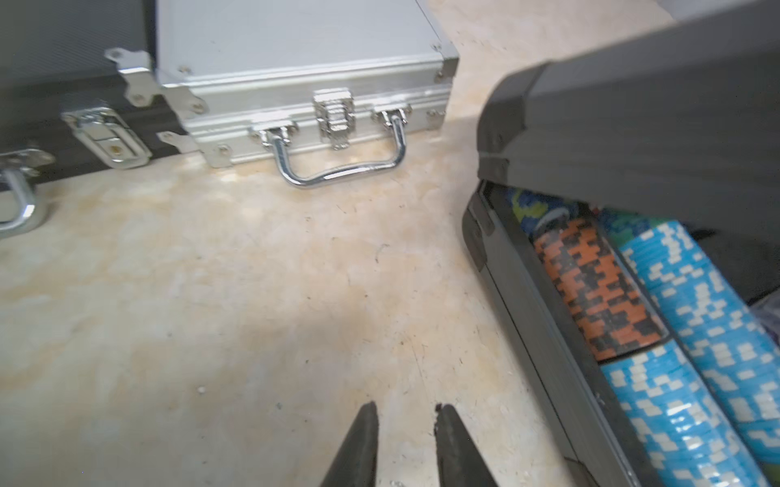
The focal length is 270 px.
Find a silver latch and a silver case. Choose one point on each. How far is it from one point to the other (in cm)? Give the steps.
Silver latch: at (98, 126), depth ≈ 16.7 cm
Silver case: at (253, 56), depth ≈ 17.7 cm
Gap across the image ≈ 10.1 cm
Depth gap = 17.7 - 16.7 = 1.0 cm
Straight-line distance = √(gap across the image² + depth gap²) = √(10.1² + 1.0²) = 10.1 cm
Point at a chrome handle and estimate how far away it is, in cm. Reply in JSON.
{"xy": [274, 137], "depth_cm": 19.9}
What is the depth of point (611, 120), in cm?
8.8
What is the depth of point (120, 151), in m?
0.185
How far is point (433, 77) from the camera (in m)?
0.216
